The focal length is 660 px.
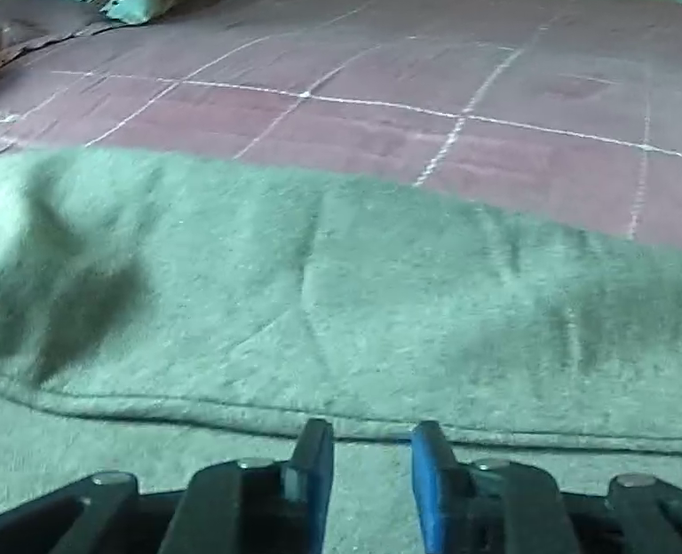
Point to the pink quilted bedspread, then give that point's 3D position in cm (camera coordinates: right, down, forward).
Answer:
[567,94], at (22.2, -18.1, 60.6)

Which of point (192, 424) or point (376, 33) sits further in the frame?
point (376, 33)

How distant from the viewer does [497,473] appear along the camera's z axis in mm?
94

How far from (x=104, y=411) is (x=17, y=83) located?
62.0cm

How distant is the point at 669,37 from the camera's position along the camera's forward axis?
83.0cm

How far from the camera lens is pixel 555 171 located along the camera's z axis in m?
0.470

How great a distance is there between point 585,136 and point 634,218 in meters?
0.136

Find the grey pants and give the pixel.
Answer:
(301,298)

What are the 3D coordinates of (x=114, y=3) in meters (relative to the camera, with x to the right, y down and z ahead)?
(-0.359, -0.423, 0.923)

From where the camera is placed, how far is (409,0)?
39.92 inches

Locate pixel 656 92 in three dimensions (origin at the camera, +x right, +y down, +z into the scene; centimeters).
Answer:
(32.9, -19.5, 61.8)

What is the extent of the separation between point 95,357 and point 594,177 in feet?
1.202

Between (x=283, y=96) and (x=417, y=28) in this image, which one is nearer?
(x=283, y=96)

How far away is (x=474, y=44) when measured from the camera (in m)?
0.751

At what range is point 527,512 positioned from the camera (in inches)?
3.13

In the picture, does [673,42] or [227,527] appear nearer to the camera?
[227,527]

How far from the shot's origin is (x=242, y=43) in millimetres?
785

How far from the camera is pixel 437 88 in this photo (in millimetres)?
621

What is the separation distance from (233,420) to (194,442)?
0.019 m
